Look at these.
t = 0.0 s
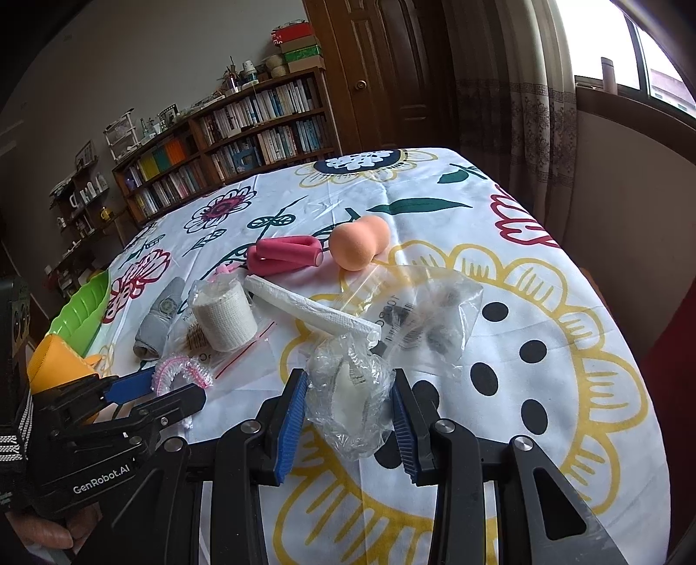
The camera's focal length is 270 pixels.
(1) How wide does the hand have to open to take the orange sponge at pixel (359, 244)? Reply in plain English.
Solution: A grasp on the orange sponge at pixel (359, 244) requires a jaw opening of about 3.5 cm.
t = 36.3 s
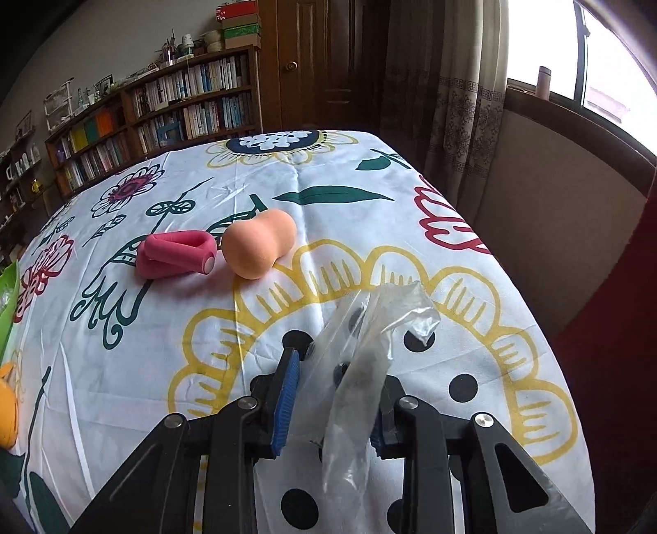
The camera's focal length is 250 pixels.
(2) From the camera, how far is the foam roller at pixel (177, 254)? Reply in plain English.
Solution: The z-distance from the camera to the foam roller at pixel (177, 254) is 14.5 cm.
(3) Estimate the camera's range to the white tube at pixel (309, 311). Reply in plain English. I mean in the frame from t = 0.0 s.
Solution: Looking through the camera, the white tube at pixel (309, 311) is about 17.5 cm away.
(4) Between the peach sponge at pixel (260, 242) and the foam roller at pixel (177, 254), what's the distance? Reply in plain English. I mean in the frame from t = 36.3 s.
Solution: The foam roller at pixel (177, 254) lies at a distance from the peach sponge at pixel (260, 242) of about 6.1 cm.
